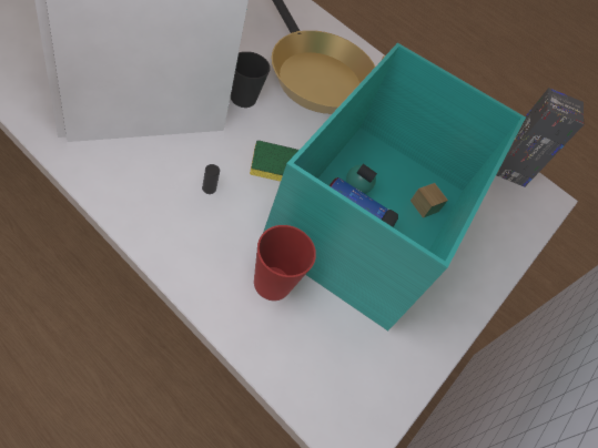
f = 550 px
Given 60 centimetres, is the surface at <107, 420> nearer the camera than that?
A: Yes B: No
B
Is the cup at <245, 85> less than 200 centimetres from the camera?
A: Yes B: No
A
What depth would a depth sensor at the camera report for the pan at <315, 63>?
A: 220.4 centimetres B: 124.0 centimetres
B
